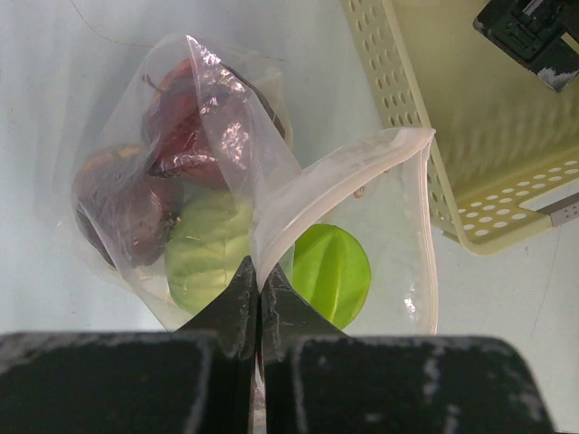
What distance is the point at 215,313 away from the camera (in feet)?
0.298

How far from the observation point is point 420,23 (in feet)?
1.036

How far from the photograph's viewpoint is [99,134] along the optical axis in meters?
0.290

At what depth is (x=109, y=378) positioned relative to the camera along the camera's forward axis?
31mm

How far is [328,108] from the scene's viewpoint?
0.317 metres

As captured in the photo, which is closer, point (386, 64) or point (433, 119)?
point (386, 64)

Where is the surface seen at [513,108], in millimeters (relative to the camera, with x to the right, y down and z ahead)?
(191, -93, 342)

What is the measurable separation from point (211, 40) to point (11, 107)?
0.158 metres

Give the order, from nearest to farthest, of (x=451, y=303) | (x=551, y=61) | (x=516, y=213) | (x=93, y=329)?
(x=551, y=61) < (x=516, y=213) < (x=93, y=329) < (x=451, y=303)

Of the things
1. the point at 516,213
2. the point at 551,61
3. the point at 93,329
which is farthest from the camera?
the point at 93,329

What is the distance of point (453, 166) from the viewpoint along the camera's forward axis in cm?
34.1

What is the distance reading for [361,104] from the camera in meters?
0.321

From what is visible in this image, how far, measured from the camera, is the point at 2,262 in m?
0.293

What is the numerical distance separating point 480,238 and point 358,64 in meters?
0.162

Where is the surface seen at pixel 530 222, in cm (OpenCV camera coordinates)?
(16.2, 0.4, 27.0)

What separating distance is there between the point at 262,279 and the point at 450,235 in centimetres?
20.6

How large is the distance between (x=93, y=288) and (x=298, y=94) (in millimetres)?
229

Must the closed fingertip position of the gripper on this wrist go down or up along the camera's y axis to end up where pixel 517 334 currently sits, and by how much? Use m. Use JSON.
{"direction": "down", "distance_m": 0.093}

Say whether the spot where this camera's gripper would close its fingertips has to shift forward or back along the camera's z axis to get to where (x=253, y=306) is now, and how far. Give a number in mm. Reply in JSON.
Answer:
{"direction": "back", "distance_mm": 50}

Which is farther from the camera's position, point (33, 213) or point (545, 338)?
point (545, 338)

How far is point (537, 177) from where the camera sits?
33.2 centimetres

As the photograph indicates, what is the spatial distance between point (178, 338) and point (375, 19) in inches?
11.19

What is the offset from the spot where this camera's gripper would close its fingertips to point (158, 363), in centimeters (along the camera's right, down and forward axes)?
(0.0, -0.7, -11.7)

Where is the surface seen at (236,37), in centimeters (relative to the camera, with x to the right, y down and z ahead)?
(-4.1, -13.8, 29.6)

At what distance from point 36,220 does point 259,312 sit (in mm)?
273

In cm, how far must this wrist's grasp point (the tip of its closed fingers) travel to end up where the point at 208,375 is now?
11.5

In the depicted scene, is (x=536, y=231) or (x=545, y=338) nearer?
(x=536, y=231)
